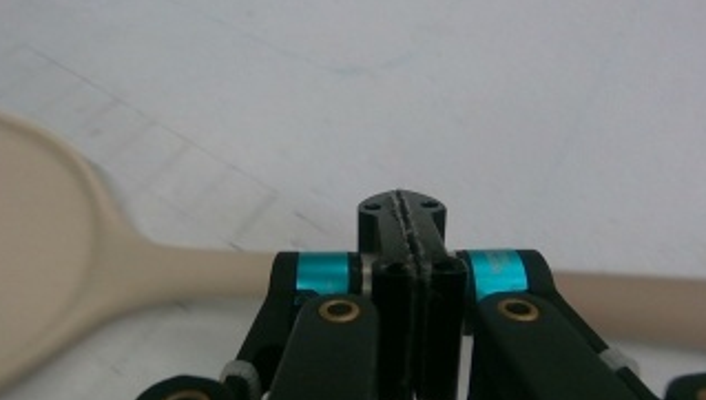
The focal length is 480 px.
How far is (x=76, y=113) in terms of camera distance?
0.18m

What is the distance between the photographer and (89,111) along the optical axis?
18.0 centimetres

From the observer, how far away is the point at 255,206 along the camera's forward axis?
0.518ft

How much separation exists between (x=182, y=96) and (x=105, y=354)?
101 millimetres

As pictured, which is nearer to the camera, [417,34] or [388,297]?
[388,297]

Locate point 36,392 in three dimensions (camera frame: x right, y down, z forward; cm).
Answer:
(-8.3, 5.0, 12.2)

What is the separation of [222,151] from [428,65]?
0.300 feet

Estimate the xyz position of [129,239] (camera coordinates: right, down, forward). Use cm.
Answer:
(-7.0, 1.3, 14.9)

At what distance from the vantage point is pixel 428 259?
76 mm

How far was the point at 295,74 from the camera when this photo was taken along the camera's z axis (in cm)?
19.5

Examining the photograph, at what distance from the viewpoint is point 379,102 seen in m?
0.19

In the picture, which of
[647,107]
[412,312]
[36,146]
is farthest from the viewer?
[647,107]

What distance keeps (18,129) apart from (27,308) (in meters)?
0.07

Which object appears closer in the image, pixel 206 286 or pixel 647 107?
pixel 206 286

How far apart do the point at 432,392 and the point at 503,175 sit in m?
0.11

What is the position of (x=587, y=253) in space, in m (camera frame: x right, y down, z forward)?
(0.074, 0.017, 0.152)

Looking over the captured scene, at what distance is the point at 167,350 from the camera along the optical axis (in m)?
0.13

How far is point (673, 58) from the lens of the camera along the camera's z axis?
20.9 cm

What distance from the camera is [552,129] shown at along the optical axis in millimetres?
182

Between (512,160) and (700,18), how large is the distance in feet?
0.45

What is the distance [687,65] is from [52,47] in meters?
0.27

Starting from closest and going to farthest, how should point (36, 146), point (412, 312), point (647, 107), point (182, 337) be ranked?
point (412, 312) → point (182, 337) → point (36, 146) → point (647, 107)

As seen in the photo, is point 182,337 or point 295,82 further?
point 295,82
